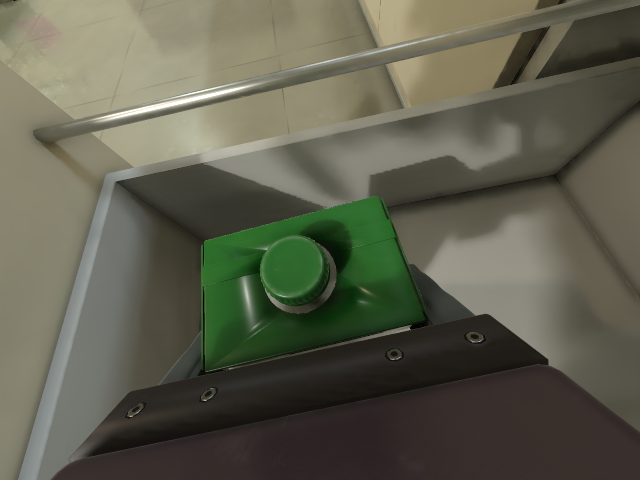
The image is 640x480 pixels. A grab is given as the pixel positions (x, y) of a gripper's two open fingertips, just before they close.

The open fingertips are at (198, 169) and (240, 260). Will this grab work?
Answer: No

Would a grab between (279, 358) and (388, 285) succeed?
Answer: No

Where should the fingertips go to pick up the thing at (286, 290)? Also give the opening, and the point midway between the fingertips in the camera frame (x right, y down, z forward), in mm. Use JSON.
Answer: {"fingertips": [[250, 313], [343, 238]], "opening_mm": 48, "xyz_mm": [-9, 14, 100]}

